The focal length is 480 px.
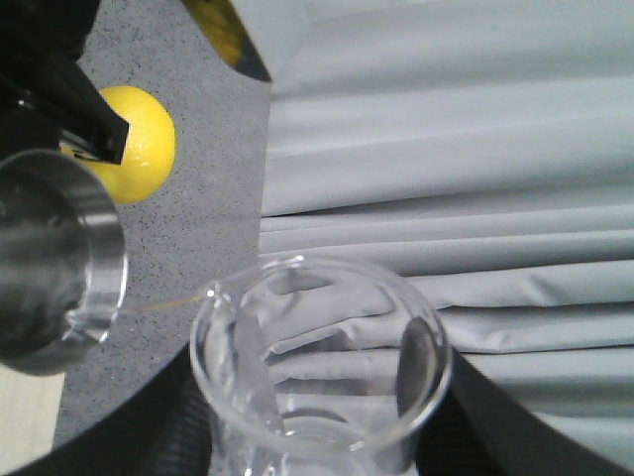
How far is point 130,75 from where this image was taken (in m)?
0.412

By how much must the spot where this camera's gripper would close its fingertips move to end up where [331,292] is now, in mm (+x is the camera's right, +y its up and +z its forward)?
(2, 16, 5)

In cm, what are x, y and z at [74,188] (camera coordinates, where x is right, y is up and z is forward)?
(-5.8, 0.9, 11.5)

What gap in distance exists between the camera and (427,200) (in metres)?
0.650

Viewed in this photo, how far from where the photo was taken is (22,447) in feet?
0.886

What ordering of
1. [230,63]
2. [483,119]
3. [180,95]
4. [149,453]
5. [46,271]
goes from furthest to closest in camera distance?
[483,119]
[180,95]
[230,63]
[46,271]
[149,453]

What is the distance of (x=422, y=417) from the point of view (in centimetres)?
8.5

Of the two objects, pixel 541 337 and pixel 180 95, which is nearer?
pixel 180 95

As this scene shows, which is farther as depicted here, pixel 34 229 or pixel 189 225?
pixel 189 225

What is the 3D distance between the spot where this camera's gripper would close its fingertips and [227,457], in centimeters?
3.0

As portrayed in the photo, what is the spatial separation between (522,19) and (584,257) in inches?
13.45

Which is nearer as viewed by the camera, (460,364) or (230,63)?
(460,364)

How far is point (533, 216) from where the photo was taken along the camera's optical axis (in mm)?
571

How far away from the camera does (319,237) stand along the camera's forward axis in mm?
643

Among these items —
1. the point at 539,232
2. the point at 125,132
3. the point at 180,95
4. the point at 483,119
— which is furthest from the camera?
the point at 483,119

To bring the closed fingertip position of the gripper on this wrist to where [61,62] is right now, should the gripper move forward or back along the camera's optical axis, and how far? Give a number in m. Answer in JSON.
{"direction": "forward", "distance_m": 0.025}

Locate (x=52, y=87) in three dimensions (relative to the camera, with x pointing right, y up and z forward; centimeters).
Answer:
(-8.1, 4.2, 14.8)

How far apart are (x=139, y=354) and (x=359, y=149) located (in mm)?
400

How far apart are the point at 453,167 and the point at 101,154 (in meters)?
0.508

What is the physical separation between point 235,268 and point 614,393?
0.436 meters

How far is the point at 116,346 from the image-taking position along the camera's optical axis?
1.243 ft

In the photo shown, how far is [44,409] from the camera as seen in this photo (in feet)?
0.940

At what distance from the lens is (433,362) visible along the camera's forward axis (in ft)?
0.308

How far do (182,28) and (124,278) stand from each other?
1.459ft

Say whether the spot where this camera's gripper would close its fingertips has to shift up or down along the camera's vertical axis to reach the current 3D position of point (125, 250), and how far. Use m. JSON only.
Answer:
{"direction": "up", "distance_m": 0.026}

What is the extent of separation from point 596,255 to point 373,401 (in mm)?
537

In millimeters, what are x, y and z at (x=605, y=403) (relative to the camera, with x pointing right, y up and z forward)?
(301, -185, 517)
